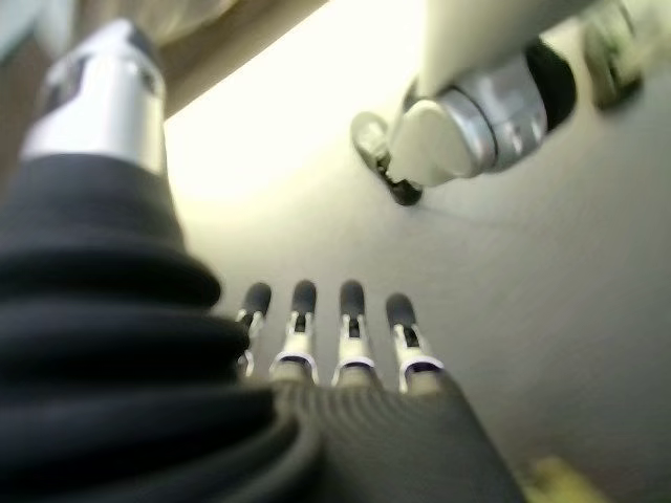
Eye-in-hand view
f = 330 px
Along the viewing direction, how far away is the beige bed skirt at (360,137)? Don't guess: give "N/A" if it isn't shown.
N/A
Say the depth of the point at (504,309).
The point at (504,309) sits about 55.0 centimetres away.
